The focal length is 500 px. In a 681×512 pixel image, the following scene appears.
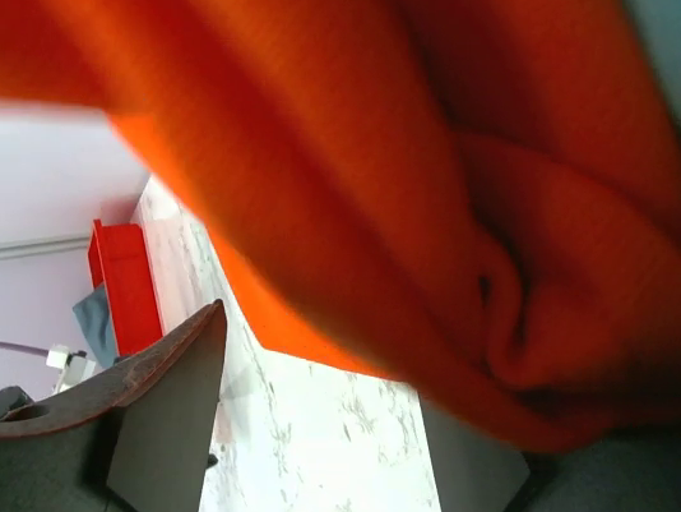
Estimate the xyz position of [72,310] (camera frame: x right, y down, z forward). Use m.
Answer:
(-0.578, 0.118, 1.052)

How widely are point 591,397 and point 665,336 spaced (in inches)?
0.57

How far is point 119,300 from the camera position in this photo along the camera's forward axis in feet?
2.743

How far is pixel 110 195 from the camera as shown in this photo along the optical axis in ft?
2.729

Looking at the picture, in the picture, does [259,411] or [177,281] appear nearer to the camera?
[259,411]

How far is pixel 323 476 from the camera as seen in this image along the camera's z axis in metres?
0.389

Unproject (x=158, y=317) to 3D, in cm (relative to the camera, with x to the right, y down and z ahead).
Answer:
(-32.3, 10.9, 87.6)

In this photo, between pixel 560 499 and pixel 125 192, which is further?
pixel 125 192

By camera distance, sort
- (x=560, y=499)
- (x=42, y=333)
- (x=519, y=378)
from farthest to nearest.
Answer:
(x=42, y=333) > (x=519, y=378) > (x=560, y=499)

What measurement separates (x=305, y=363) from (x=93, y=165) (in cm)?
48.0

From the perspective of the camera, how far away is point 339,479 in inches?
14.38

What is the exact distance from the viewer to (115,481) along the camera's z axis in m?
0.070

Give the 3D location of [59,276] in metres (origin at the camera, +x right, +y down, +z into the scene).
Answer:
(-0.606, 0.044, 1.049)

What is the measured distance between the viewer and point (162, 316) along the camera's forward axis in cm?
84.8

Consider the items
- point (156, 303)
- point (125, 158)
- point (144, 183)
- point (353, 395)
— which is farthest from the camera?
point (156, 303)

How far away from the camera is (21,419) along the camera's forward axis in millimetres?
71

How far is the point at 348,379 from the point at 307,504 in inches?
6.47

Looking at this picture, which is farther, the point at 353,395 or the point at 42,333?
the point at 42,333

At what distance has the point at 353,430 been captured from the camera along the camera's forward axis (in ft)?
1.099

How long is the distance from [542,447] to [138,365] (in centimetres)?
7.3

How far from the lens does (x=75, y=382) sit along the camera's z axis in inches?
18.89

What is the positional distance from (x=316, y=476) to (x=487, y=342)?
14.20 inches

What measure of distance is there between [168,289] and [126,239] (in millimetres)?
163
